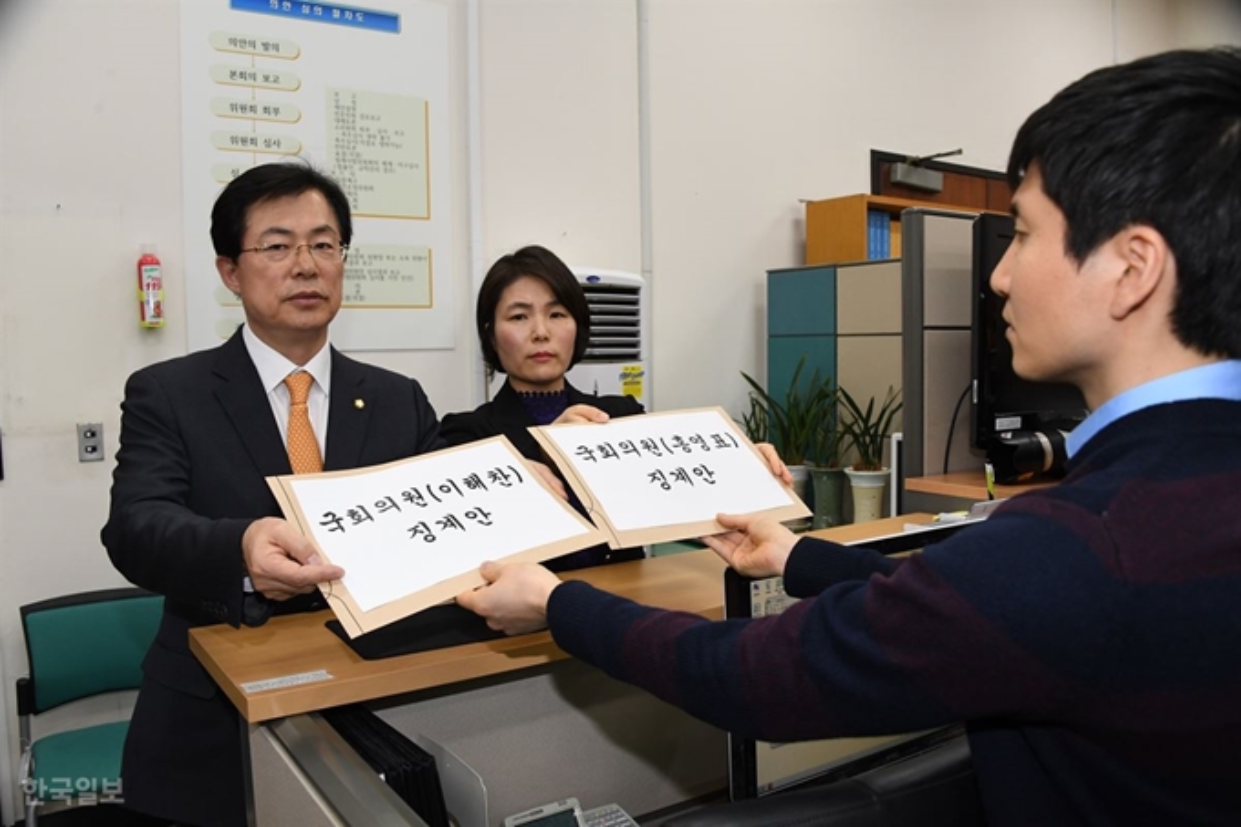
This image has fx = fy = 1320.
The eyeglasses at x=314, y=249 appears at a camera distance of 1.9 m.
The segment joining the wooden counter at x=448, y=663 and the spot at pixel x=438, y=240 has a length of 1.9 m.
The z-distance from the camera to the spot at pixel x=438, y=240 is 3.3 m.
